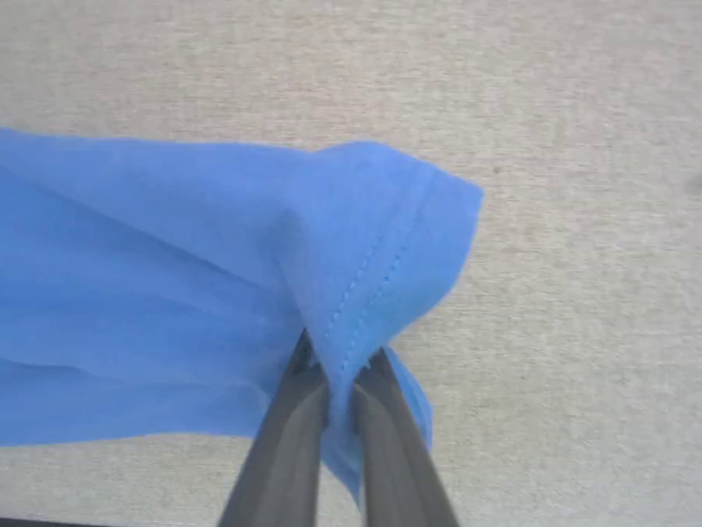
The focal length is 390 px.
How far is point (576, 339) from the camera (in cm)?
15.6
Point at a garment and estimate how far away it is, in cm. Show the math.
Pixel: (78, 283)
Edges: (139, 434), (152, 141)
Span in pixels = sqrt((152 - 139)**2 + (434 - 141)**2) = 293 px
Real span ~ 12.2 cm
Depth = focal length * real span / span in pixels = 390 * 12.2 / 293 = 16.2 cm
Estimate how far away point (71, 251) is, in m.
0.151
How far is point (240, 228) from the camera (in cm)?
13.9
